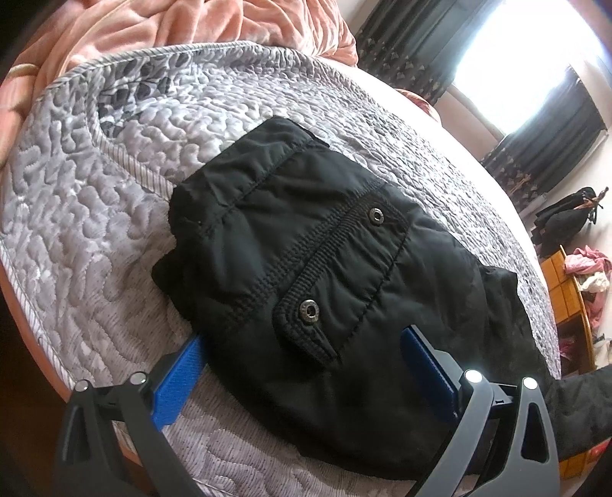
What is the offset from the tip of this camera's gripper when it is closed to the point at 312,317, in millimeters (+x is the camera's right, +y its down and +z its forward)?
(4, -7, -19)

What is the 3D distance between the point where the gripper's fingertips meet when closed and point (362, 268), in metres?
0.045

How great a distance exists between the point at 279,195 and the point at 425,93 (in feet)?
10.247

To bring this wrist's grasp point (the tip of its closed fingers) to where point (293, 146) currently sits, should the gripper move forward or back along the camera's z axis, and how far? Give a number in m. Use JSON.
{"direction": "forward", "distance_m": 0.021}

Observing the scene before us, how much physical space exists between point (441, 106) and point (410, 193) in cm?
301.7

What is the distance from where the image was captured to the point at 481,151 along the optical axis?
2.232m

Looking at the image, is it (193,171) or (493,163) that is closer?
(193,171)

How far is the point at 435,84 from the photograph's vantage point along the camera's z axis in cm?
188.8

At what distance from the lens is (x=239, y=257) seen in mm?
108

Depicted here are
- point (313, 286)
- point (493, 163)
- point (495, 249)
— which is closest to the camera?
point (313, 286)

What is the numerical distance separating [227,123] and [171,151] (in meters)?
0.068

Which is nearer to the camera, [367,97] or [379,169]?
[379,169]

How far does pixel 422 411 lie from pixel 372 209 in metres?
0.141

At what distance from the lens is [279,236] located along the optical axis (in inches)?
4.88

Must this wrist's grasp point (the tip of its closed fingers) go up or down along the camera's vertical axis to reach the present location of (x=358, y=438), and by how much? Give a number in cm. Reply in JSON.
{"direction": "down", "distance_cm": 6.5}

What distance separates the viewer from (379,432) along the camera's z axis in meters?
0.105

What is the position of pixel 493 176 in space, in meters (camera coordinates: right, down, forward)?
(2.579, -1.153, 2.288)

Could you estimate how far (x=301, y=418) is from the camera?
0.098 meters

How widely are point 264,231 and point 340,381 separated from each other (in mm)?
89

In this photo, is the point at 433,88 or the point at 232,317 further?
the point at 433,88

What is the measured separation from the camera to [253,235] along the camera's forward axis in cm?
11.8

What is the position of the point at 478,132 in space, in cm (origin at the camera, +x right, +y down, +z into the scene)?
(226.6, -166.2, 208.9)

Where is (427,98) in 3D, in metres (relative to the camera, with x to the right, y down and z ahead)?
(1.495, -1.975, 2.057)

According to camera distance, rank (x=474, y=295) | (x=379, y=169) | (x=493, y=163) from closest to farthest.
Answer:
(x=474, y=295) < (x=379, y=169) < (x=493, y=163)

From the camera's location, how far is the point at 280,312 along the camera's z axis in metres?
0.107

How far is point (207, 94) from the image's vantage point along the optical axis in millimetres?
227

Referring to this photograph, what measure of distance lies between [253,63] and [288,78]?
0.081m
